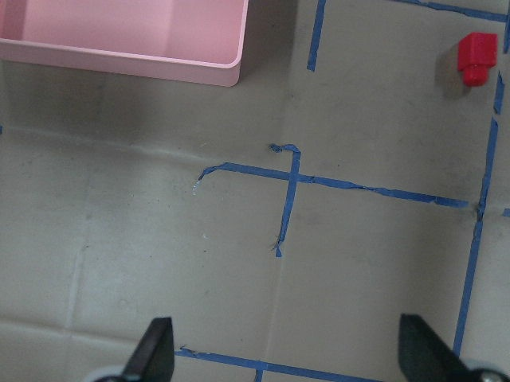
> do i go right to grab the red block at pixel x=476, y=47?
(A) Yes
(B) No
A
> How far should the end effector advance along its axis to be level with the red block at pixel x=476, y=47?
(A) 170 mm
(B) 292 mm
B
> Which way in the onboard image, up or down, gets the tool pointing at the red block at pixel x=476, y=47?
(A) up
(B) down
A
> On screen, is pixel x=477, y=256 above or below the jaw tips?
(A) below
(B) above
B
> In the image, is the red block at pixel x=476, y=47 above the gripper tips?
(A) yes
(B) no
A
